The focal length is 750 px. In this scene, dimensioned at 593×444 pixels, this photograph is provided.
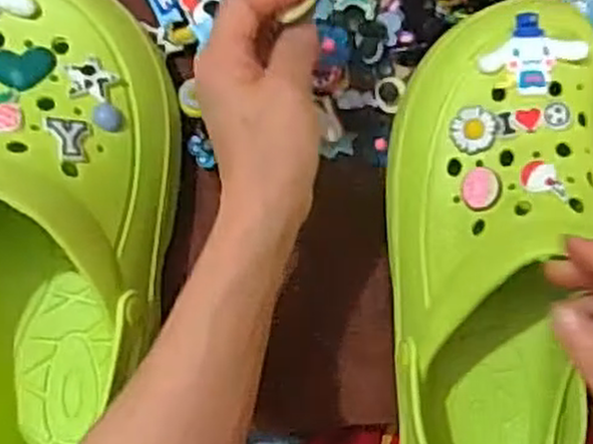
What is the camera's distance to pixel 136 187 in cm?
44.3

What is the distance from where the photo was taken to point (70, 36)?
1.497 ft

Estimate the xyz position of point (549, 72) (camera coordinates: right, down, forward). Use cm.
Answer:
(13.5, -8.0, 39.4)

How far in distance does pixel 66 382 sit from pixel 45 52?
180 mm

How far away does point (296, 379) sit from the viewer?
1.710 ft

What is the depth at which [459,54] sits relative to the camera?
0.410 metres

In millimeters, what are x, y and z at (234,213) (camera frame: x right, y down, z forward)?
(-27, -2, 369)

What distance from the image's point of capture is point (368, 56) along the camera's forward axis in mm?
478

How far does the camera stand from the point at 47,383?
1.500 ft

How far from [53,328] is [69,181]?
0.320ft

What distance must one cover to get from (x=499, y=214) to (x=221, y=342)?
15.0 cm

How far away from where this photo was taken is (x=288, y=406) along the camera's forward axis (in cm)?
52.1

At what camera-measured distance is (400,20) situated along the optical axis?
47.0 centimetres

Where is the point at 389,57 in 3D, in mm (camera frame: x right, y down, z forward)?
(59, -99, 472)

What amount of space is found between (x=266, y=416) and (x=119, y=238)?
0.175 metres

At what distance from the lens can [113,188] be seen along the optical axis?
0.432 meters
